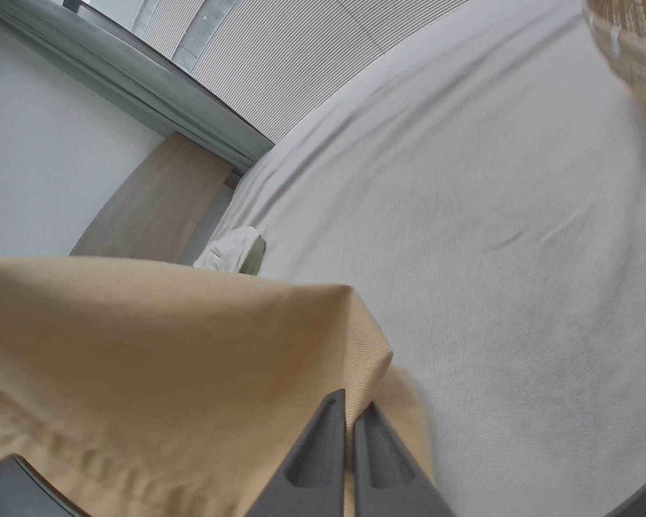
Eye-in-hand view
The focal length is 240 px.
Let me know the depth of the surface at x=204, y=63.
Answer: ~37.9 inches
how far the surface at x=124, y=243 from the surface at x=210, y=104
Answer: ~29.7 inches
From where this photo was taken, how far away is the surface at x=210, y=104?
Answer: ~40.7 inches
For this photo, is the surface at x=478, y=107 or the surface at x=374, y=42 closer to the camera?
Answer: The surface at x=478, y=107
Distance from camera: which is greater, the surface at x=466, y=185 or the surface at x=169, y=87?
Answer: The surface at x=169, y=87
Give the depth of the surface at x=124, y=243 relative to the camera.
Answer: ~32.2 inches
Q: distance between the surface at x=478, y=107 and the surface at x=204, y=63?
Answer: ~52.8 inches
